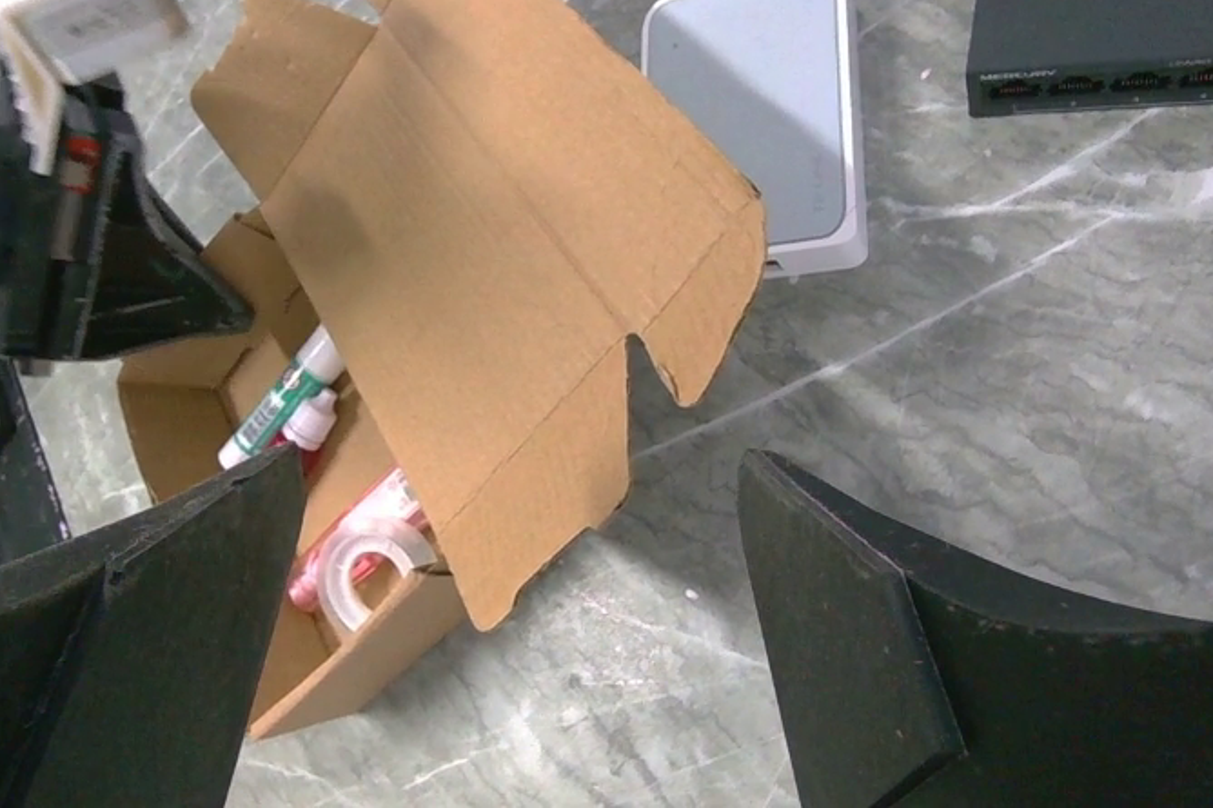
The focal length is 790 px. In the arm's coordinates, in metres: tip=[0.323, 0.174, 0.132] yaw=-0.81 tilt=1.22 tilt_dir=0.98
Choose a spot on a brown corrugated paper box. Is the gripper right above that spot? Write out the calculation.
Brown corrugated paper box: pixel (507, 218)
Going straight down, the gripper lands at: (626, 495)
Offset right in the picture: about -0.042 m
Offset up in the picture: about 0.087 m
Picture right, in the arm's axes = (cos(yaw), sin(yaw)) = (cos(-0.81), sin(-0.81)) = (0.689, -0.724)
Picture up, in the arm's axes = (-sin(yaw), cos(yaw)) = (0.724, 0.689)
Move = offset right * picture right + offset up * picture up = -0.042 * (0.689, -0.724) + 0.087 * (0.724, 0.689) = (0.034, 0.090) m
New position = tip + move = (0.323, 0.174) + (0.034, 0.090) = (0.357, 0.264) m
Length of the move = sqrt(0.034^2 + 0.090^2) = 0.096 m
Lined up (within 0.02 m)? 0.096 >= 0.02, so no
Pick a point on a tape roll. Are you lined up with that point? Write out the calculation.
Tape roll: pixel (385, 536)
Going straight down, the gripper lands at: (626, 495)
Offset right in the picture: about -0.122 m
Offset up in the picture: about -0.001 m
Picture right, in the arm's axes = (cos(yaw), sin(yaw)) = (cos(-0.81), sin(-0.81)) = (0.689, -0.724)
Picture up, in the arm's axes = (-sin(yaw), cos(yaw)) = (0.724, 0.689)
Move = offset right * picture right + offset up * picture up = -0.122 * (0.689, -0.724) + (-0.001) * (0.724, 0.689) = (-0.085, 0.088) m
New position = tip + move = (0.323, 0.174) + (-0.085, 0.088) = (0.238, 0.262) m
Length of the move = sqrt((-0.085)^2 + 0.088^2) = 0.122 m
Lined up (within 0.02 m)? 0.122 >= 0.02, so no
